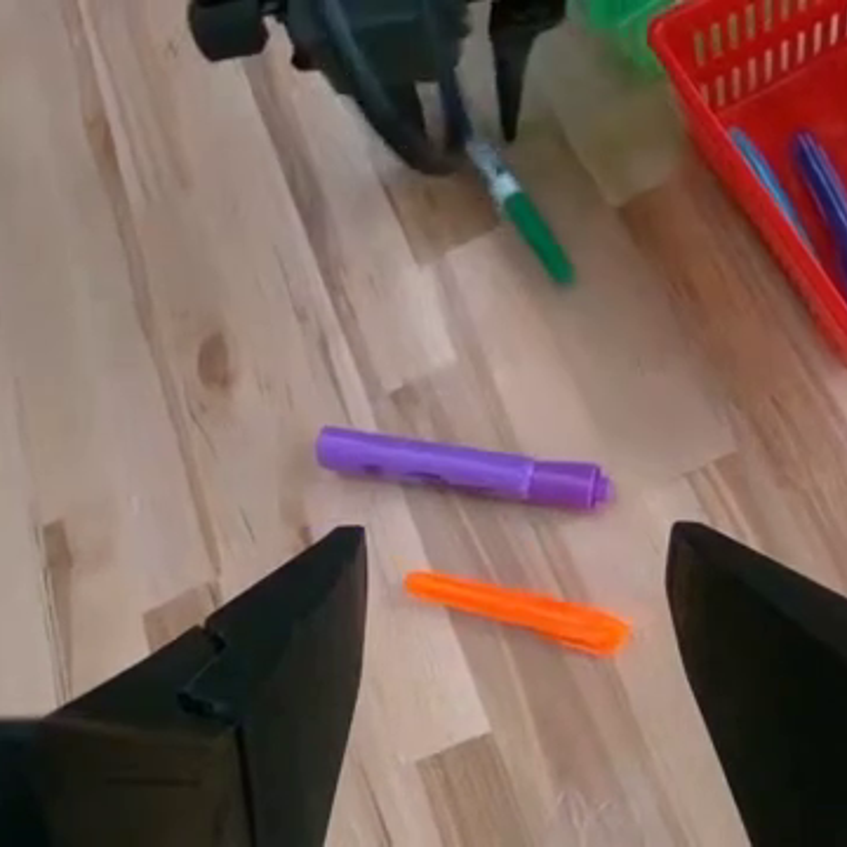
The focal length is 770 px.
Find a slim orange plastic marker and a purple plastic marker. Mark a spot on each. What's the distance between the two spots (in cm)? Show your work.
Slim orange plastic marker: pixel (516, 615), depth ~ 28.3 cm
Purple plastic marker: pixel (459, 471), depth ~ 29.9 cm
Difference in the image plane ~ 5.6 cm
Depth difference = 29.9 - 28.3 = 1.6 cm
Total distance = sqrt(difference in the image plane**2 + depth difference**2) = sqrt(5.6**2 + 1.6**2) = 5.8 cm
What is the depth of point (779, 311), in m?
0.296
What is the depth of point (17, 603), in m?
0.361
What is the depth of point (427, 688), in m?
0.293
